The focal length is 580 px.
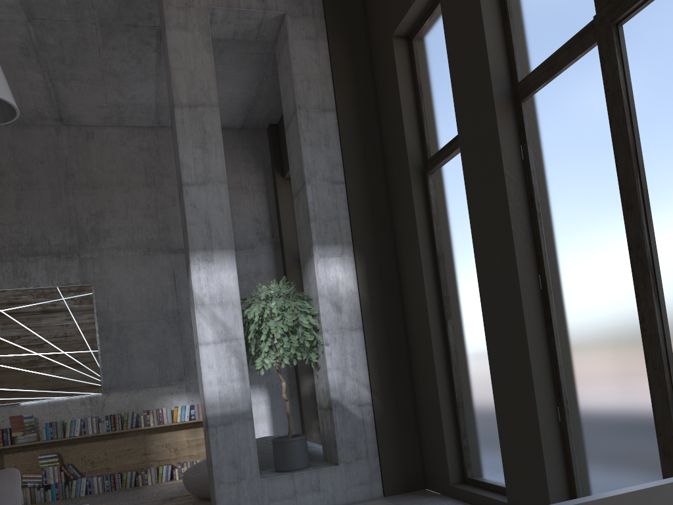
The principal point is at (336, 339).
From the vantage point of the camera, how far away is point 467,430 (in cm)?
515

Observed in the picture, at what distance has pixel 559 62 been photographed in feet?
11.8

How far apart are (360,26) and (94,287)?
4.89 m

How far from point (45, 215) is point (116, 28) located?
2931 mm

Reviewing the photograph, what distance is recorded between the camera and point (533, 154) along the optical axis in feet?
13.0

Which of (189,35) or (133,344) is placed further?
(133,344)

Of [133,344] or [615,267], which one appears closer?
[615,267]

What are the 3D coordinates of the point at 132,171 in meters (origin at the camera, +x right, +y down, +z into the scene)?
(-2.95, -2.43, 8.34)

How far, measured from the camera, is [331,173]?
5.59 metres

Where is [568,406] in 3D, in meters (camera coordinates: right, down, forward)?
(1.55, 0.45, 3.87)

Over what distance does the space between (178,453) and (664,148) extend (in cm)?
701

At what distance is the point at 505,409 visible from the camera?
422cm

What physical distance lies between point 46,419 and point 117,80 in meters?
4.46

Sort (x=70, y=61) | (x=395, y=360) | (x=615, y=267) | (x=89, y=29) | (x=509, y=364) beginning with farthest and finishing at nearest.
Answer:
(x=70, y=61) → (x=89, y=29) → (x=395, y=360) → (x=509, y=364) → (x=615, y=267)

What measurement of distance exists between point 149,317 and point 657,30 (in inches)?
273

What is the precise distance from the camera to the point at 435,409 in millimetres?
5255

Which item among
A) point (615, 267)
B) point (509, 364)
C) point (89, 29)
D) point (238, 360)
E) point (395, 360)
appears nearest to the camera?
point (615, 267)

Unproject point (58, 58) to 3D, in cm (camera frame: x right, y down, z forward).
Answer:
(-315, -318, 654)

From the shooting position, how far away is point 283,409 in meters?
8.70

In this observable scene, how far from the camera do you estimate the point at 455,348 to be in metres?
5.19

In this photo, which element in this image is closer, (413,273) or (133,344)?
(413,273)

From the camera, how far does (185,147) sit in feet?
17.0

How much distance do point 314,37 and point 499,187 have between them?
2.85 m
